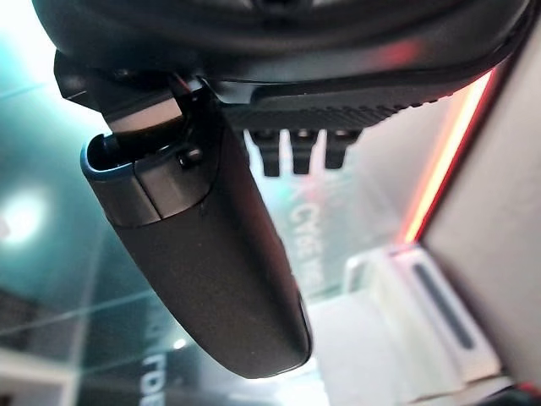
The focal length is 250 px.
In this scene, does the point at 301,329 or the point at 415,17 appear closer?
the point at 415,17

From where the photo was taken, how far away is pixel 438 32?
0.043 meters

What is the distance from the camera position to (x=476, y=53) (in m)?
0.047

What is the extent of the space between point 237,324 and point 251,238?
29mm

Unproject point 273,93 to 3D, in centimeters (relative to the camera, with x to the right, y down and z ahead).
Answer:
(0.1, -2.7, 5.8)

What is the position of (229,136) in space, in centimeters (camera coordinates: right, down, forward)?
(-1.0, -1.8, 6.2)

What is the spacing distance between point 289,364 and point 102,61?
11.8 cm

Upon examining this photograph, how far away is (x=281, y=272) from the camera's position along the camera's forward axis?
0.255 feet

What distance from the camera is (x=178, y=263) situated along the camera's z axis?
0.211 feet

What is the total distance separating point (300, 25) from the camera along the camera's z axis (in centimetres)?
4.3

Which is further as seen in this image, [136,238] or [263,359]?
[263,359]

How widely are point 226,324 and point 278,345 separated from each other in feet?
0.071

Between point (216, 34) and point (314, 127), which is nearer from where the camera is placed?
point (216, 34)

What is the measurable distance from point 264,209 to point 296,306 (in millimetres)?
36

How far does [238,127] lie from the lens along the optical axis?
0.077m

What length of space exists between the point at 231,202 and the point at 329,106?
34 mm

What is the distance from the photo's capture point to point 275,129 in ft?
0.257

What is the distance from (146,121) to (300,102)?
0.114 feet

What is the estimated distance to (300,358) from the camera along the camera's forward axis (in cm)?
11.0

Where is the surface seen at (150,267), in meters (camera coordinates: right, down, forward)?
(-0.031, 0.014, 0.065)

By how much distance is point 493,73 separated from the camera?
726 millimetres
